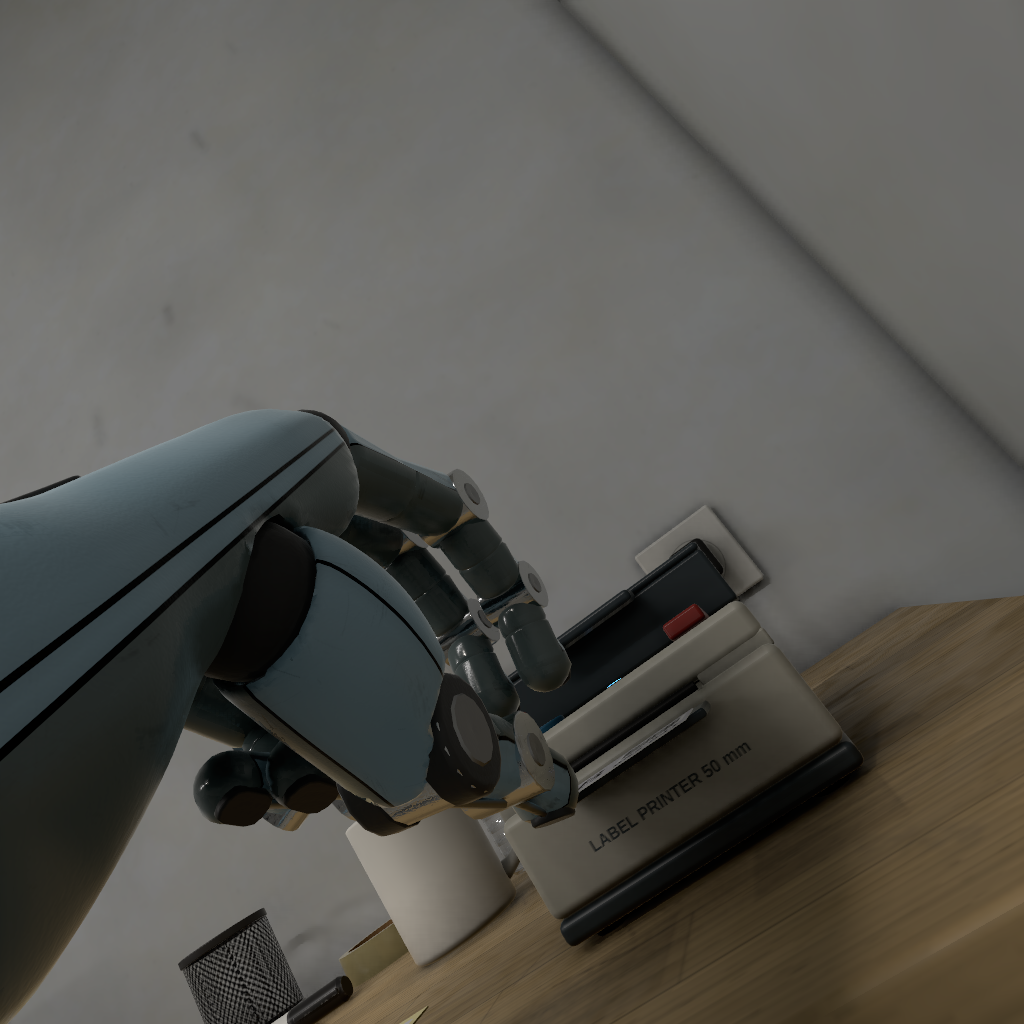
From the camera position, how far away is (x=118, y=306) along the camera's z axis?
94.6 centimetres

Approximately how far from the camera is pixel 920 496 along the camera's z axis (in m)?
0.614

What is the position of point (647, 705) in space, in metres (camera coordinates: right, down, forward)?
(0.049, 0.070, 0.257)

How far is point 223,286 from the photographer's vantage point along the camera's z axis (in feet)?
2.933

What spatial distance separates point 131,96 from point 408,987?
3.732ft

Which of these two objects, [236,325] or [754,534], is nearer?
[754,534]

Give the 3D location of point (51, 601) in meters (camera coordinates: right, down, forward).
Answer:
(-0.042, 0.008, 0.065)

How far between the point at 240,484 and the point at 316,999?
0.572 metres

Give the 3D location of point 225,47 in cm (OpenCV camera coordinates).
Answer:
(-38.3, -62.0, 95.3)

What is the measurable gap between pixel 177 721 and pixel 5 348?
117.5cm

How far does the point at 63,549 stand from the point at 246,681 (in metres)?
0.044

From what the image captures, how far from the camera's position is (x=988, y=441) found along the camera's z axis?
60.4cm

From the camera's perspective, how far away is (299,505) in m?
0.118

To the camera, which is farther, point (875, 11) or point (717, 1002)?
point (875, 11)

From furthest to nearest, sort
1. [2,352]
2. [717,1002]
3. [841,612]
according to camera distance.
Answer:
[2,352]
[841,612]
[717,1002]

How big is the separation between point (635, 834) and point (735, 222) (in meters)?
0.627

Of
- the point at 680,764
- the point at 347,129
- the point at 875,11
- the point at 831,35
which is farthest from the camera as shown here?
the point at 347,129

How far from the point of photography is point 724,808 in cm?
23.8

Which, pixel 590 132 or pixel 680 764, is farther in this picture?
pixel 590 132

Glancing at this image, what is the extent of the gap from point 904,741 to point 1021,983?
130 millimetres

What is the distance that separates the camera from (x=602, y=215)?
2.445ft

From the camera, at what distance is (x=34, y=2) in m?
1.095

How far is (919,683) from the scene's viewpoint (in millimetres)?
299
